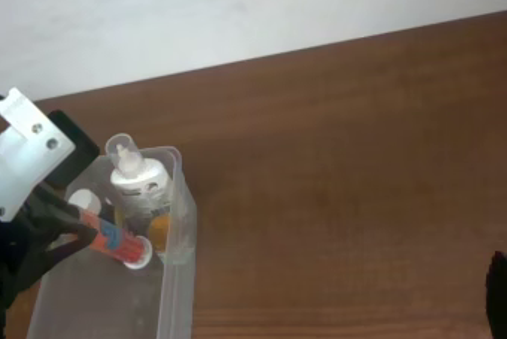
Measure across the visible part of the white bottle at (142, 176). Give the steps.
Real size ~ 6.1 cm
Opposite edges: (114, 188), (164, 167)
Apparent size = sqrt((164 - 114)**2 + (188 - 167)**2) = 54 px
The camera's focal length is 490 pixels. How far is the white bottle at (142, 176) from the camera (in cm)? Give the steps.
Distance from the camera = focal length * real size / apparent size = 490 * 6.1 / 54 = 55.4 cm
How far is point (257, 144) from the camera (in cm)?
63.9
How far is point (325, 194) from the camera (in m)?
0.561
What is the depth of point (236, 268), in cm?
53.2
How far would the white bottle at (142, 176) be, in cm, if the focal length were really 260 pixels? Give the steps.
Distance from the camera = focal length * real size / apparent size = 260 * 6.1 / 54 = 29.4 cm
